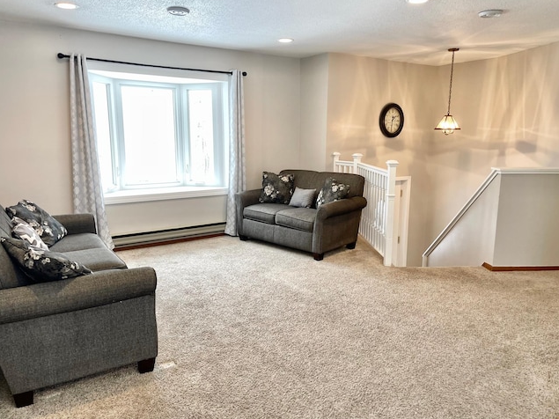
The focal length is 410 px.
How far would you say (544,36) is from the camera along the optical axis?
4411mm

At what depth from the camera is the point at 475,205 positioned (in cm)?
442

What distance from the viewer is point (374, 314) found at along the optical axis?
3.12 m

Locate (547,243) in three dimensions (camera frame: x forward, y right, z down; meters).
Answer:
(4.12, 2.73, 0.34)

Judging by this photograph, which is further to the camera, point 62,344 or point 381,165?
point 381,165

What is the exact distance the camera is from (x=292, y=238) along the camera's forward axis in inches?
181

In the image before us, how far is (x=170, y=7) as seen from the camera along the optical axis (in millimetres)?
3470

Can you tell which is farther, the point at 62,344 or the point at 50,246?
the point at 50,246

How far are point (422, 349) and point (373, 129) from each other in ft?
12.9

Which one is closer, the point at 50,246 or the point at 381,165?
the point at 50,246

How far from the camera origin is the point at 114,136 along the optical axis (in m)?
5.07

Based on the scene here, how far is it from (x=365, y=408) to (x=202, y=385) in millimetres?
891

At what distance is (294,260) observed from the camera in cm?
445

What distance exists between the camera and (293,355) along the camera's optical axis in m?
2.55

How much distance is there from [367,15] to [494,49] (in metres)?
2.39

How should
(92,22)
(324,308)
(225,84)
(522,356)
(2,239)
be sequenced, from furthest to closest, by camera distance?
(225,84), (92,22), (324,308), (522,356), (2,239)

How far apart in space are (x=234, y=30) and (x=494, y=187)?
3115 millimetres

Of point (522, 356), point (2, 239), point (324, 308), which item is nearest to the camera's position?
point (2, 239)

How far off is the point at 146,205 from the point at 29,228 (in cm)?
224

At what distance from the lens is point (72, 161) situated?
4.38 metres

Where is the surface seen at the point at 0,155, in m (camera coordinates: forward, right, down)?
(4.05, -2.79, -0.54)

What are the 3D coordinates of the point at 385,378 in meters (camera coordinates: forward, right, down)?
(2.32, 0.60, 0.97)

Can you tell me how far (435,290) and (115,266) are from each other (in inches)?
104
